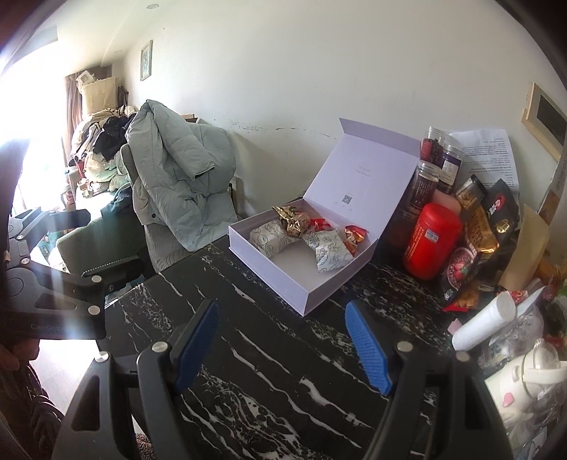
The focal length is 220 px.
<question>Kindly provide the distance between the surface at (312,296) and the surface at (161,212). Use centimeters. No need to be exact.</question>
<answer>68</answer>
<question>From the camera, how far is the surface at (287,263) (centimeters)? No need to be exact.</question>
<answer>44</answer>
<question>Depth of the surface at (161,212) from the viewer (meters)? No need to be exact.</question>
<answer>0.73</answer>
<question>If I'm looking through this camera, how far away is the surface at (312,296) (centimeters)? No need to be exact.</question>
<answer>33</answer>
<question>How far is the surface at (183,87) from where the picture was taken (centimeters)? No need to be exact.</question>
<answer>100</answer>
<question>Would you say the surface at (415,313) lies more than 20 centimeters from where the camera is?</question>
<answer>Yep.</answer>
